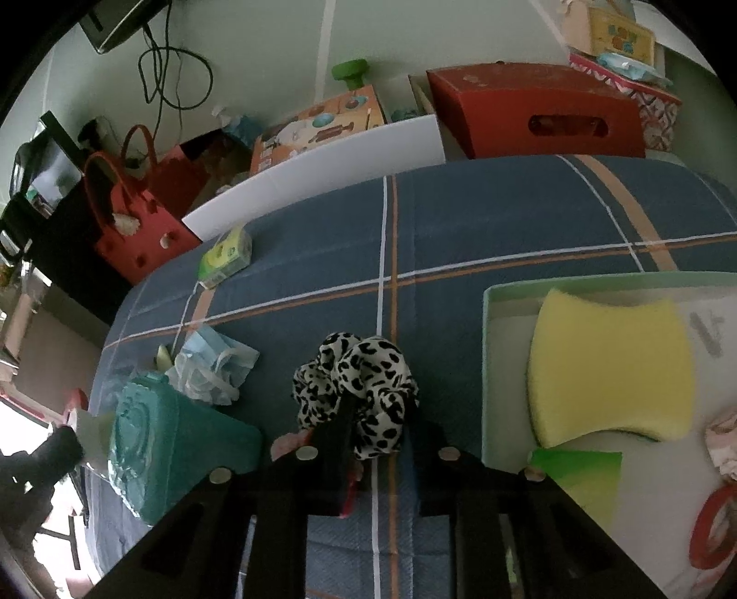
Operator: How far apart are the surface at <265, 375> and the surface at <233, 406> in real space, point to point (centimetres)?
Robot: Approximately 3.7 cm.
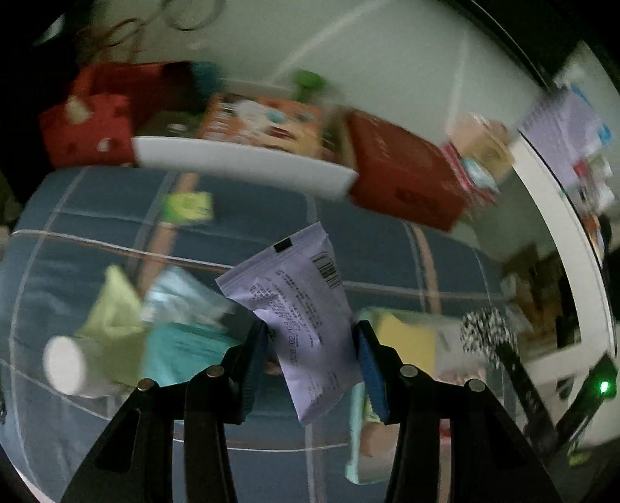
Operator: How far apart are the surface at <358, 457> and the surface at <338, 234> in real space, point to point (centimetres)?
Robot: Approximately 34.0 cm.
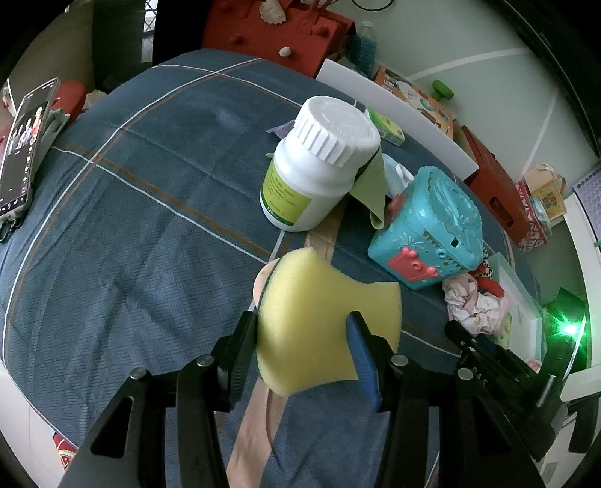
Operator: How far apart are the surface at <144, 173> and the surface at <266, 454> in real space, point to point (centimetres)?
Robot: Approximately 24.2 cm.
